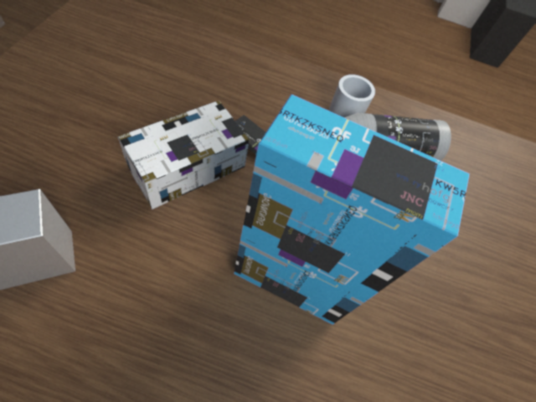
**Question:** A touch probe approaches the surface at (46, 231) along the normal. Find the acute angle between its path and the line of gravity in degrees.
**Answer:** 90°

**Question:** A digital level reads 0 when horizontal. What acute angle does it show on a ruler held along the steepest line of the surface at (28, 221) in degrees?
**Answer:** 0°

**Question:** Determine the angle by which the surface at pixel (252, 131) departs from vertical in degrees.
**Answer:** 90°

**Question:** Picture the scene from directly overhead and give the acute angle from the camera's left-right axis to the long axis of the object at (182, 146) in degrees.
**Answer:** 34°

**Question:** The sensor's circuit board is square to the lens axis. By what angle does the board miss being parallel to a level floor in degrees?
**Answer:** 32°

